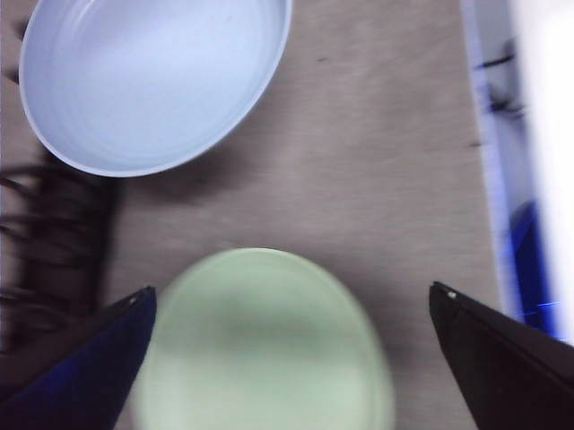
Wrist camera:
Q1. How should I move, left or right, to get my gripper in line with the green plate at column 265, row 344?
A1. left

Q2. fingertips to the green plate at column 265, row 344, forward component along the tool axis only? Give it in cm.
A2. 15.8 cm

